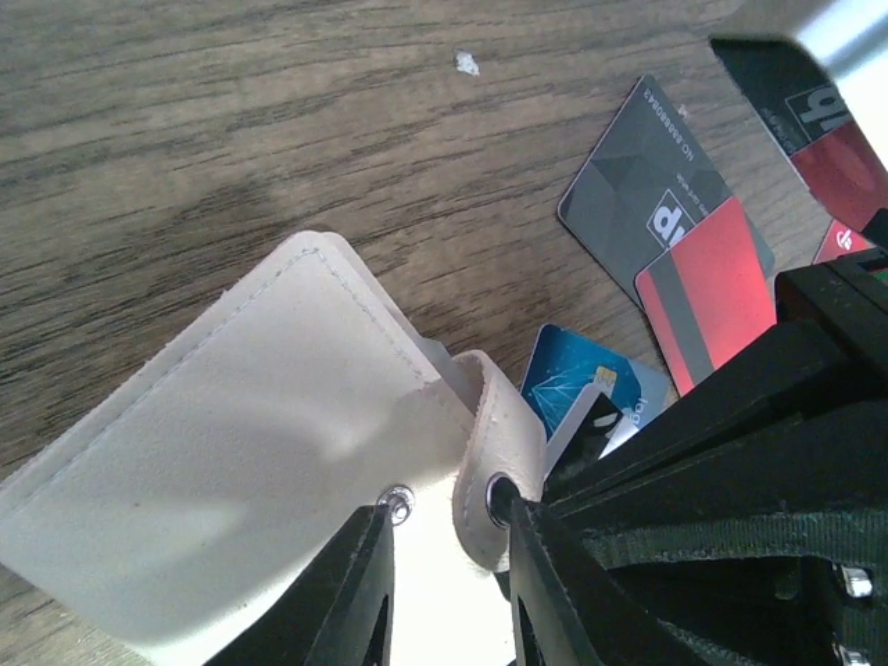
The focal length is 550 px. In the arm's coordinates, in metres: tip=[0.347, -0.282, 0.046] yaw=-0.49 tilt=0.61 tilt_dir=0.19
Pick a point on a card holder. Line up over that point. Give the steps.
Card holder: at (168, 519)
Where the gripper would land: (415, 507)
Gap right in the picture ≈ -0.044 m
Gap up in the picture ≈ 0.005 m, after correcting for the viewing angle (in raw pixels, the point is below the landing spot)
Picture right, in the arm's axes = (cos(yaw), sin(yaw)) = (cos(-0.49), sin(-0.49)) = (0.882, -0.471)
Picture up, in the arm's axes = (-sin(yaw), cos(yaw)) = (0.471, 0.882)
Move = gap right · picture right + gap up · picture up = -0.044 · (0.882, -0.471) + 0.005 · (0.471, 0.882) = (-0.036, 0.025) m
Target = tip + move = (0.347, -0.282) + (-0.036, 0.025) = (0.311, -0.257) m
Distance to move = √((-0.036)² + 0.025²) = 0.044 m
Already lined up (within 0.02 m)? 0.044 ≥ 0.02, so no
